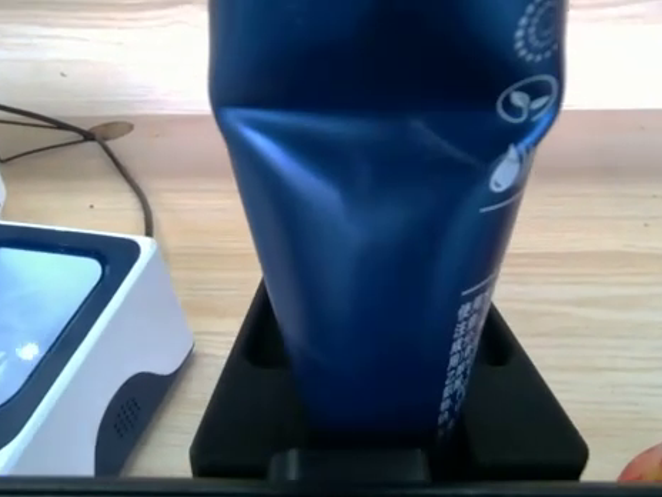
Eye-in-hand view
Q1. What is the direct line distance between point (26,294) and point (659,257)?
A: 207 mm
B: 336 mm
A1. B

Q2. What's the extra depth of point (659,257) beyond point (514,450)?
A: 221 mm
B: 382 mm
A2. A

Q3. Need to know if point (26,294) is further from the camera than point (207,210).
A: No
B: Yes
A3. A

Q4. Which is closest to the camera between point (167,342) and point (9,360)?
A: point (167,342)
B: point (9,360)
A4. B

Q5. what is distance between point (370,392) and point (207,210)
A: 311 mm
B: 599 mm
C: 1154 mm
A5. A

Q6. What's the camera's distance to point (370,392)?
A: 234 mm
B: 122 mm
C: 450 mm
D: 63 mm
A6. D

